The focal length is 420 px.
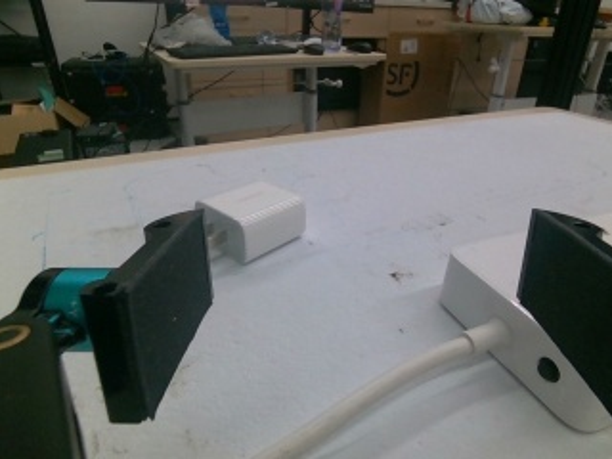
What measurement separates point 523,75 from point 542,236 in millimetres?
2595

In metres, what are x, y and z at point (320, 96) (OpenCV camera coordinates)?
(0.094, -0.832, 2.595)

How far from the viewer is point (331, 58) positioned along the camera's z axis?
4.857ft

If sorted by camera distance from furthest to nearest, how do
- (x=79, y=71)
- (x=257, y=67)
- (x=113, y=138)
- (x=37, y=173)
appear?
(x=79, y=71)
(x=113, y=138)
(x=257, y=67)
(x=37, y=173)

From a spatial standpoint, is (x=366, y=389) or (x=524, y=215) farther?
(x=524, y=215)

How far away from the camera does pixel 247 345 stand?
182mm

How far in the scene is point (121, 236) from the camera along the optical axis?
10.40 inches

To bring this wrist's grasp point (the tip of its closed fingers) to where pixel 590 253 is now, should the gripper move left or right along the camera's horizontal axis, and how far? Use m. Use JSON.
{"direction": "right", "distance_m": 0.040}

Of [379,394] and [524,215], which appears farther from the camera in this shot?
[524,215]

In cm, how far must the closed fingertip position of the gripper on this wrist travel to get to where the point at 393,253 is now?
14.0

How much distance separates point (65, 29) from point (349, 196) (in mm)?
2803

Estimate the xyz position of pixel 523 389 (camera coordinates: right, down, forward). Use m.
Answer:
(0.086, 0.063, 0.159)

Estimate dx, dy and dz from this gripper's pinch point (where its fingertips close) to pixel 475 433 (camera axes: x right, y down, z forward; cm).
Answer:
(4.4, 6.5, 3.1)

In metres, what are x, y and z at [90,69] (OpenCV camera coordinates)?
(-1.180, -0.880, 2.341)

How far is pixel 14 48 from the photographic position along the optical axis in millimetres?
2337

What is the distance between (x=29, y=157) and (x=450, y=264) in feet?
5.006

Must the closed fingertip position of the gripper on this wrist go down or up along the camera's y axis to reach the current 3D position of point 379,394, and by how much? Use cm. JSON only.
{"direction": "down", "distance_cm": 5.1}

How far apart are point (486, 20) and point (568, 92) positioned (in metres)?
0.925

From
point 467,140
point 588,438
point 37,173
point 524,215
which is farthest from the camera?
point 467,140

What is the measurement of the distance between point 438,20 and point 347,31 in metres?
0.596

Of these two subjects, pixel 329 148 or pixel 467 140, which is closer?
pixel 329 148

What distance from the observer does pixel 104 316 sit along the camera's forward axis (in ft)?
0.225

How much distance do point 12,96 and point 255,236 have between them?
2826 millimetres

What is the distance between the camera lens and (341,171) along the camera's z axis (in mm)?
366

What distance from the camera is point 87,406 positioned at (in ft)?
0.505

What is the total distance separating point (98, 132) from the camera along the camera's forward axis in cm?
159.7

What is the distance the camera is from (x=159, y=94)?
8.052 ft
